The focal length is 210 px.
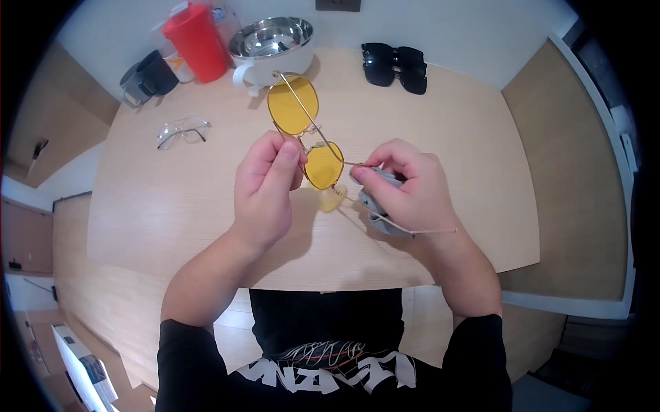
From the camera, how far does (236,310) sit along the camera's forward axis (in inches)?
39.62

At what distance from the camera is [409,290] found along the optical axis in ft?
3.706

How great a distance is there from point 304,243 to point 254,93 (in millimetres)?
290

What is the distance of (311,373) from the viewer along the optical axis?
9.76 inches

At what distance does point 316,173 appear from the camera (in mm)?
324

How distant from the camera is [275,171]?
0.175 m

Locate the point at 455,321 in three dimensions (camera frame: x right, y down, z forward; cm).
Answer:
(22.2, 17.3, 27.5)

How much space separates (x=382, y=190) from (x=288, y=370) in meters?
0.280

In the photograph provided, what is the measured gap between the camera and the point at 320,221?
31.2 centimetres

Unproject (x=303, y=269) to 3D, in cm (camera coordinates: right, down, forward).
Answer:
(-3.0, 7.2, 30.1)

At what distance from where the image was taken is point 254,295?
0.534m

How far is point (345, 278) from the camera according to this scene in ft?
0.978

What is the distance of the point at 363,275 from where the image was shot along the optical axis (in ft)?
0.992

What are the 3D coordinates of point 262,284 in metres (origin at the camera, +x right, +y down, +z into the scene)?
(-0.091, 0.097, 0.296)
